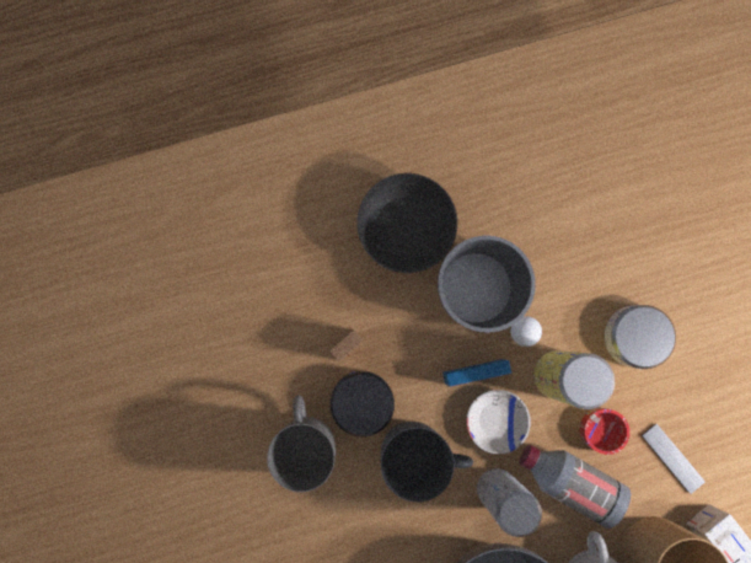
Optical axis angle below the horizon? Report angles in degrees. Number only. 85
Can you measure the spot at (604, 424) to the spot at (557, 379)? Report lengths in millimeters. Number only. 158
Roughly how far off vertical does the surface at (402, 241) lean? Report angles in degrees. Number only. 90
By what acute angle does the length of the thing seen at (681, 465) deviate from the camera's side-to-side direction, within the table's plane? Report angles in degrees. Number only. 51
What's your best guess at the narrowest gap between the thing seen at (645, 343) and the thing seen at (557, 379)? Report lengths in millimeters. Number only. 42
